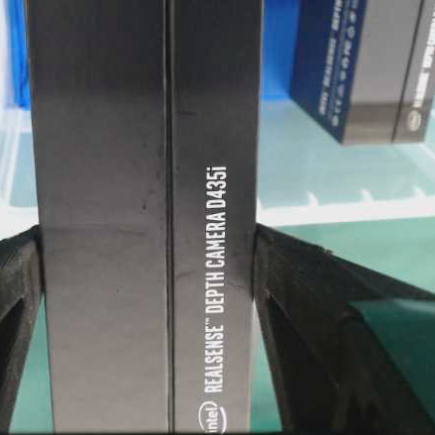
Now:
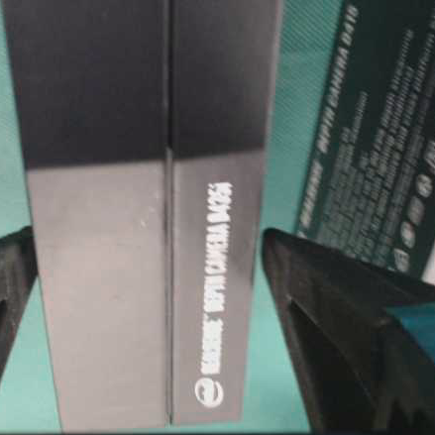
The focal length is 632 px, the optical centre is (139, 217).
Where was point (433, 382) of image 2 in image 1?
on the gripper
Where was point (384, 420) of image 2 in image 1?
on the gripper
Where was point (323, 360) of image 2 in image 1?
on the gripper
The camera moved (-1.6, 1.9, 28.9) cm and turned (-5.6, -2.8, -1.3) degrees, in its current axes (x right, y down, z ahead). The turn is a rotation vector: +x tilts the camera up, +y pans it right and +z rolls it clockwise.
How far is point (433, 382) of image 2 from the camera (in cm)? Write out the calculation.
In image 1: it moves with the camera, so can't triangulate
Estimated depth ≈ 8.8 cm
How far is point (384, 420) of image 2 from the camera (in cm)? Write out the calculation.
In image 1: it moves with the camera, so can't triangulate
Estimated depth ≈ 9.1 cm
